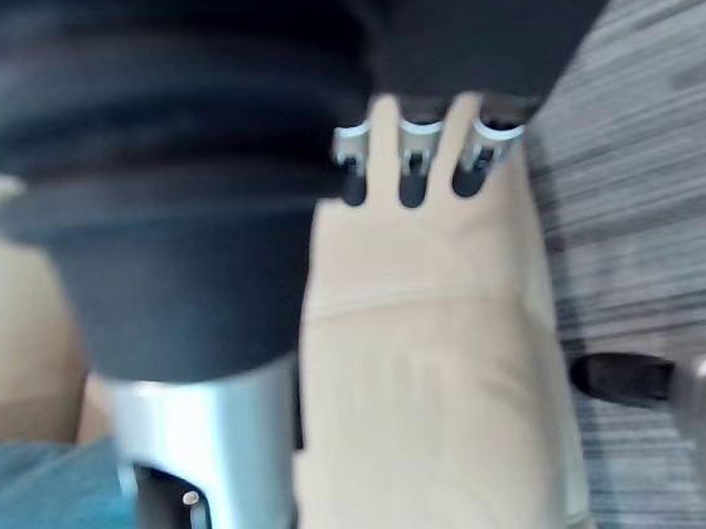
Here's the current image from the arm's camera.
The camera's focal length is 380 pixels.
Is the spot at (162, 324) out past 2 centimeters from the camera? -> Yes.
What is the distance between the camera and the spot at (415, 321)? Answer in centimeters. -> 25.8 centimeters or so.
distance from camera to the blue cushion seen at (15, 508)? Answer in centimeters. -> I'd say 27.2 centimeters.
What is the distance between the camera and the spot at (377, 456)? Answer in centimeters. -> It's 23.9 centimeters away.
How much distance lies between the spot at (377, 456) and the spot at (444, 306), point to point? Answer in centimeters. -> About 10.7 centimeters apart.
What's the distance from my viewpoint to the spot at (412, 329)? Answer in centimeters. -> Looks like 25.7 centimeters.
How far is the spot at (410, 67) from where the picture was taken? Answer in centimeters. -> Roughly 6.5 centimeters.
